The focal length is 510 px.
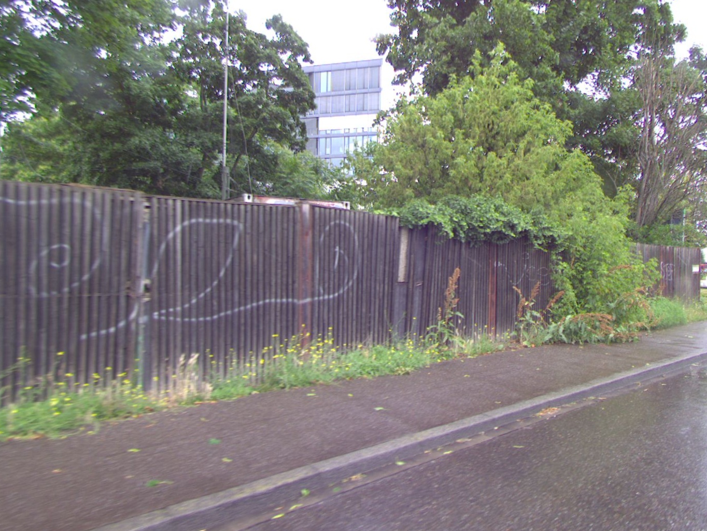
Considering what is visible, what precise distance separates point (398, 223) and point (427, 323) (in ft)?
5.21

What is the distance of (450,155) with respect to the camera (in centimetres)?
1224

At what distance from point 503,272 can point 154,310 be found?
6.12 meters

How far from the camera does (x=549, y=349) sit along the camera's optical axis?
8.29 m

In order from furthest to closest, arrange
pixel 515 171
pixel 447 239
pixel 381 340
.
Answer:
1. pixel 515 171
2. pixel 447 239
3. pixel 381 340

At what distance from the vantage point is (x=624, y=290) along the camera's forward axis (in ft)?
33.9

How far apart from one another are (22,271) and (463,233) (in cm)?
570

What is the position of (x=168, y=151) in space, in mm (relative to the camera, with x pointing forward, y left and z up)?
(21490, 7598, 4507)

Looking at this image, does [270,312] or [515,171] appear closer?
[270,312]

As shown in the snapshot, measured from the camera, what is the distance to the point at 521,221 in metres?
8.52

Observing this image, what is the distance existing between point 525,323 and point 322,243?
480cm

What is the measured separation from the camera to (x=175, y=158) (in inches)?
845

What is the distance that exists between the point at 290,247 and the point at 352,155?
10.1 meters

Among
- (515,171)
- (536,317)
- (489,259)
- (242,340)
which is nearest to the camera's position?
(242,340)

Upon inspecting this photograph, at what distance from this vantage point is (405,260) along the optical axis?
24.7 feet

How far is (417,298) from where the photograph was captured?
7749 mm

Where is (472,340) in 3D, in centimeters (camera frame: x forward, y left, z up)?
(859, -201, -121)

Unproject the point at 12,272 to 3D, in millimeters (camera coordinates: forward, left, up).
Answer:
(4469, 2877, -52)

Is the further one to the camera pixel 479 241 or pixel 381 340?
pixel 479 241

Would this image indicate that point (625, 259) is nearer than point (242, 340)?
No

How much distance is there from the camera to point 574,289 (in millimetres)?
10006

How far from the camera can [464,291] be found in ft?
27.9

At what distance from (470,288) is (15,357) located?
632cm
